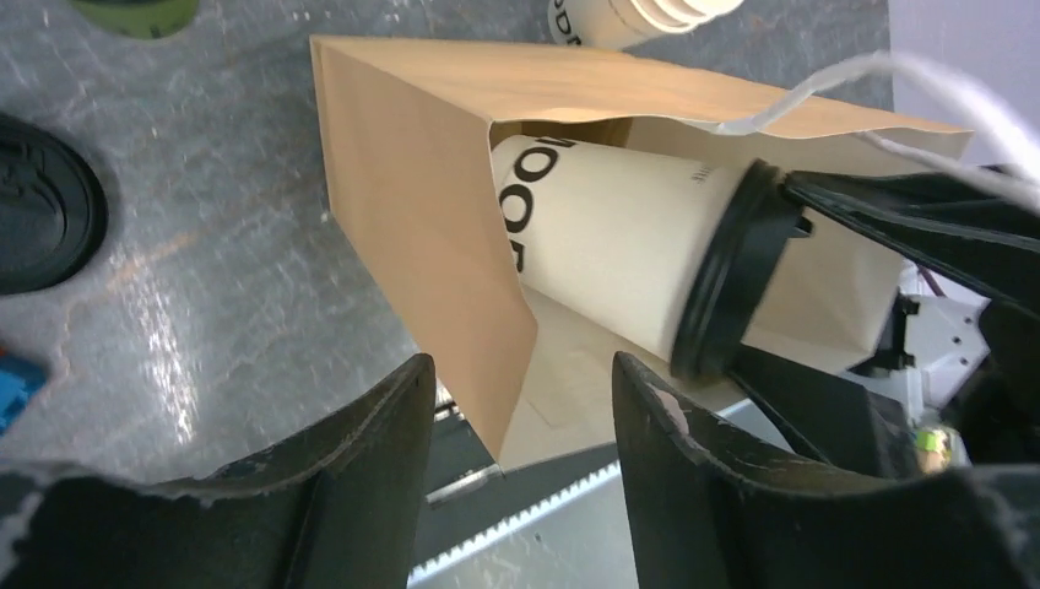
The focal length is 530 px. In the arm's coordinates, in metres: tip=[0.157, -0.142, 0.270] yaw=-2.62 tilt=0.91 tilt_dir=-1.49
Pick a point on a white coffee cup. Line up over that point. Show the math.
White coffee cup: pixel (612, 209)
Where the gripper would land: (520, 362)
Gap right in the picture: about 0.053 m
Gap up in the picture: about 0.046 m
Picture right, in the arm's axes = (cos(yaw), sin(yaw)) = (cos(-2.62), sin(-2.62)) = (-0.867, -0.498)
Picture up, in the arm's axes = (-sin(yaw), cos(yaw)) = (0.498, -0.867)
Move = gap right * picture right + gap up * picture up = 0.053 * (-0.867, -0.498) + 0.046 * (0.498, -0.867) = (-0.023, -0.066) m
New position = tip + move = (0.157, -0.142) + (-0.023, -0.066) = (0.134, -0.208) m
Distance to move = sqrt((-0.023)^2 + (-0.066)^2) = 0.070 m
Lined up to begin with (within 0.02 m)? 0.070 >= 0.02, so no
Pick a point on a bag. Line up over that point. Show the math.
Bag: pixel (434, 254)
Where the gripper would land: (520, 362)
Gap right in the picture: about -0.010 m
Gap up in the picture: about 0.030 m
Picture right, in the arm's axes = (cos(yaw), sin(yaw)) = (cos(-2.62), sin(-2.62)) = (-0.867, -0.498)
Picture up, in the arm's axes = (-sin(yaw), cos(yaw)) = (0.498, -0.867)
Move = gap right * picture right + gap up * picture up = -0.010 * (-0.867, -0.498) + 0.030 * (0.498, -0.867) = (0.024, -0.021) m
New position = tip + move = (0.157, -0.142) + (0.024, -0.021) = (0.181, -0.163) m
Distance to move = sqrt(0.024^2 + (-0.021)^2) = 0.032 m
Lined up to begin with (within 0.02 m)? 0.032 >= 0.02, so no
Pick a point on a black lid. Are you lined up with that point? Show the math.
Black lid: pixel (52, 196)
Where the gripper would land: (520, 362)
Gap right in the picture: about -0.154 m
Gap up in the picture: about 0.062 m
Picture right, in the arm's axes = (cos(yaw), sin(yaw)) = (cos(-2.62), sin(-2.62)) = (-0.867, -0.498)
Picture up, in the arm's axes = (-sin(yaw), cos(yaw)) = (0.498, -0.867)
Move = gap right * picture right + gap up * picture up = -0.154 * (-0.867, -0.498) + 0.062 * (0.498, -0.867) = (0.164, 0.023) m
New position = tip + move = (0.157, -0.142) + (0.164, 0.023) = (0.321, -0.119) m
Distance to move = sqrt(0.164^2 + 0.023^2) = 0.166 m
Lined up (within 0.02 m)? 0.166 >= 0.02, so no
